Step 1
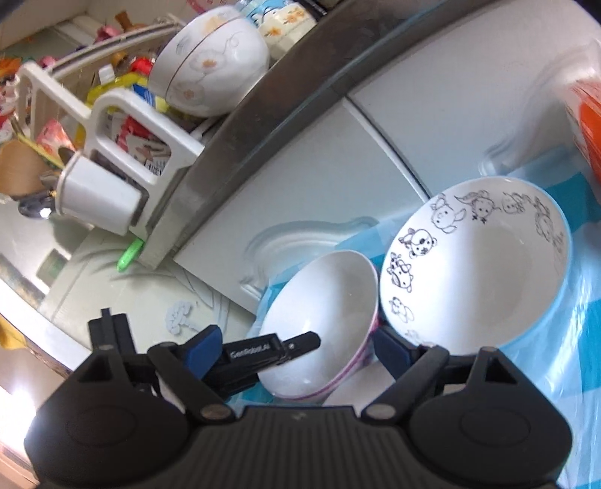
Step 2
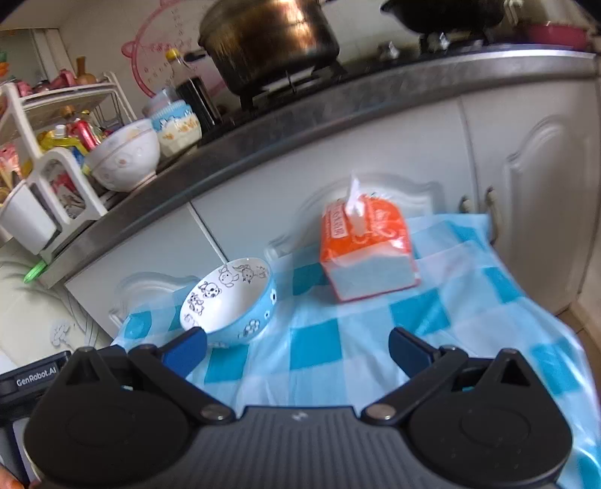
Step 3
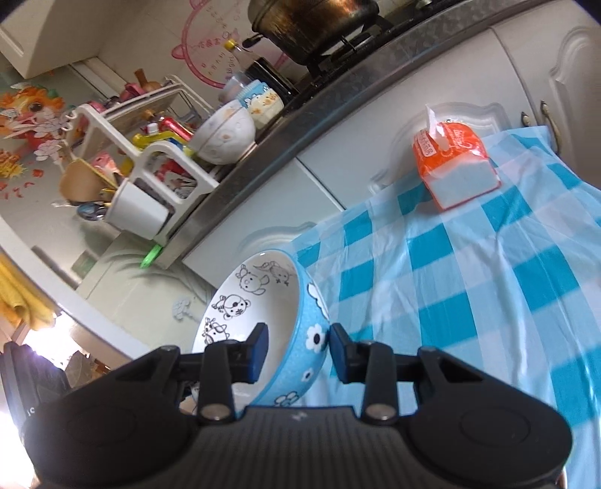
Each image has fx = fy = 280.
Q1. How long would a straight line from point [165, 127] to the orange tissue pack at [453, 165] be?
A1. distance from point [165, 127] to the orange tissue pack at [453, 165] is roughly 51.5 centimeters

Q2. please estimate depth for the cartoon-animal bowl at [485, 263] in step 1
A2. The distance from the camera to the cartoon-animal bowl at [485, 263] in step 1 comes out to 15.9 centimeters.

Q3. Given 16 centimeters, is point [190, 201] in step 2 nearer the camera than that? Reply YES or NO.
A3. NO

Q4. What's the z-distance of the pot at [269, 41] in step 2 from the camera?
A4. In camera coordinates, the pot at [269, 41] in step 2 has a depth of 34.6 centimeters.

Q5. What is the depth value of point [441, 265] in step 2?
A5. The z-distance from the camera to point [441, 265] in step 2 is 27.1 centimeters.

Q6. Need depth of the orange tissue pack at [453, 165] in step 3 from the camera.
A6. The distance from the camera to the orange tissue pack at [453, 165] in step 3 is 26.4 centimeters.

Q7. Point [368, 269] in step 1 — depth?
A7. The estimated depth of point [368, 269] in step 1 from the camera is 19.0 centimeters.

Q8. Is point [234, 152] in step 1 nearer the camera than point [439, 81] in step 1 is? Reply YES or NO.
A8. NO

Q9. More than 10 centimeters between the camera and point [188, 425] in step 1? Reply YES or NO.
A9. NO

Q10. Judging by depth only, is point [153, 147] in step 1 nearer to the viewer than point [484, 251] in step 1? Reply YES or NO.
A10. NO

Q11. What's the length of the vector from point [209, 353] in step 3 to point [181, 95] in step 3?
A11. Taking depth into account, point [209, 353] in step 3 and point [181, 95] in step 3 are 84.8 centimeters apart.

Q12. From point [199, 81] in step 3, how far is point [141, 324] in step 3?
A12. distance from point [199, 81] in step 3 to point [141, 324] in step 3 is roughly 76.6 centimeters

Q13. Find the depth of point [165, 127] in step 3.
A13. The estimated depth of point [165, 127] in step 3 from the camera is 47.2 centimeters.

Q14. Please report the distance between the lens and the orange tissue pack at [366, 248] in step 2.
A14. Along the camera's viewing axis, the orange tissue pack at [366, 248] in step 2 is 25.0 centimeters out.

